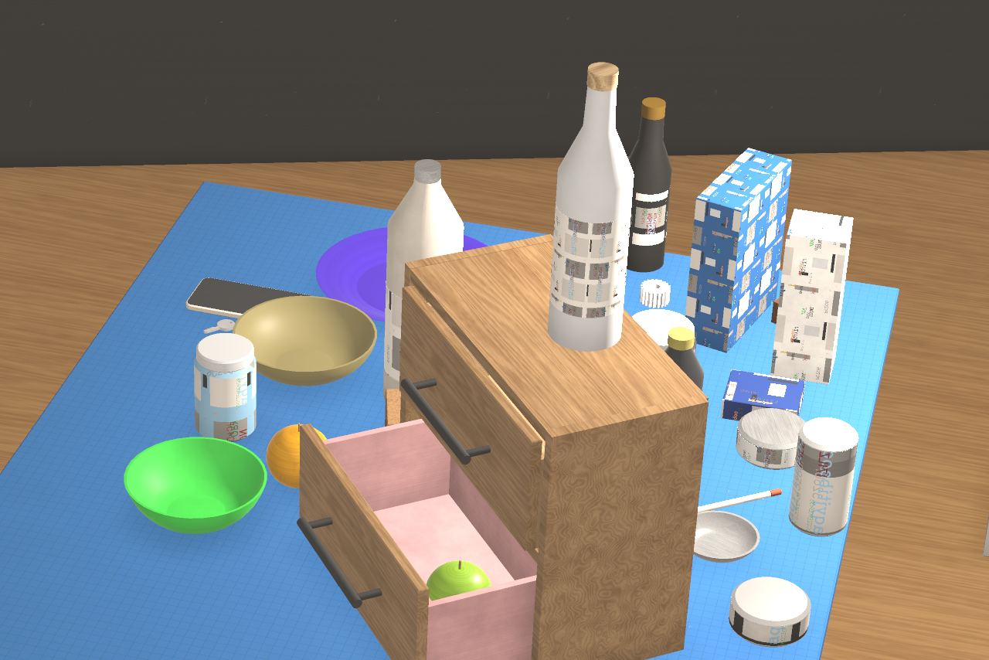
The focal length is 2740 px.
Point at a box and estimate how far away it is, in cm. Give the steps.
Pixel: (737, 248)
Edges: (724, 351), (747, 149)
Size in the image = sqrt((747 - 724)^2 + (351 - 149)^2) = 203 px
Physical size ≈ 25.5 cm
Distance from the camera = focal length * physical size / size in the image = 2740 * 25.5 / 203 = 344.2 cm
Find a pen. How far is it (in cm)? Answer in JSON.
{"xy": [739, 500], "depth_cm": 310.7}
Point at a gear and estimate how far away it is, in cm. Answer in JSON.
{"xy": [654, 293], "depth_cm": 346.2}
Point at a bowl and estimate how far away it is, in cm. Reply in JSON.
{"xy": [307, 338], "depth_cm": 335.8}
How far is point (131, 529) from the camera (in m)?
3.020
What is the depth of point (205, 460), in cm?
308.9
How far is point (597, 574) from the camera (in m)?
2.770
